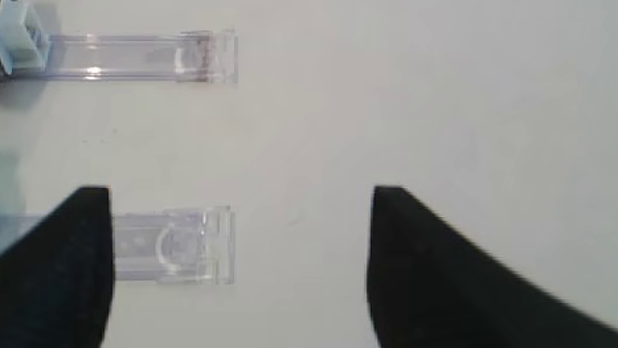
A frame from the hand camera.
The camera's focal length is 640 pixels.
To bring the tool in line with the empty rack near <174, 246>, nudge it left.
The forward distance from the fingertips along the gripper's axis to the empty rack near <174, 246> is 15.4cm.
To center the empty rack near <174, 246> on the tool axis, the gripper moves 3.1cm to the left and 11.1cm down.
